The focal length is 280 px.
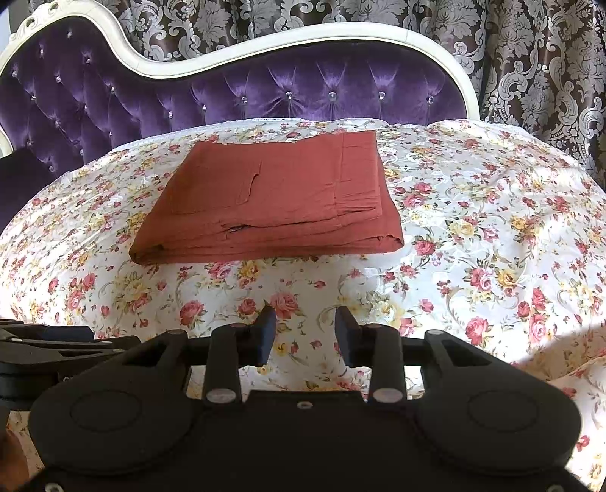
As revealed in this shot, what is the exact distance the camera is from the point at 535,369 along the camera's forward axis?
0.167 metres

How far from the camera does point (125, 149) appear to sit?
544mm

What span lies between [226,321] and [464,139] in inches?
19.64

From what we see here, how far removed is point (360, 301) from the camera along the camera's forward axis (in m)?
0.235

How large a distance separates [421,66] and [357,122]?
0.183m

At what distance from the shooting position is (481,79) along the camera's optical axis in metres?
0.469

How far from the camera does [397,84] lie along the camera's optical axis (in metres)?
0.461

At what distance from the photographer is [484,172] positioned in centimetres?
35.2

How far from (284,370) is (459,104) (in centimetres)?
58.3

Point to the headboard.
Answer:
(264, 87)

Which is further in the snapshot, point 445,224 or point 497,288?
point 445,224

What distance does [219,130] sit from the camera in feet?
1.712

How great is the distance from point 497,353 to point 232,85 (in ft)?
2.030

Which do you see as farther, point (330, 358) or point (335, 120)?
point (335, 120)

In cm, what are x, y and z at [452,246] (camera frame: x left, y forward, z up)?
(-15.0, 26.3, 0.3)

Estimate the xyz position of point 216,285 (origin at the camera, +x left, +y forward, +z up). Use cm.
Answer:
(8.5, 25.7, -3.4)

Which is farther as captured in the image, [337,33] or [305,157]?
[337,33]

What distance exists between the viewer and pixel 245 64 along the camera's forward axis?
482mm

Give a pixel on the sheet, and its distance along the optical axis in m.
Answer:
(492,245), 0.257 m
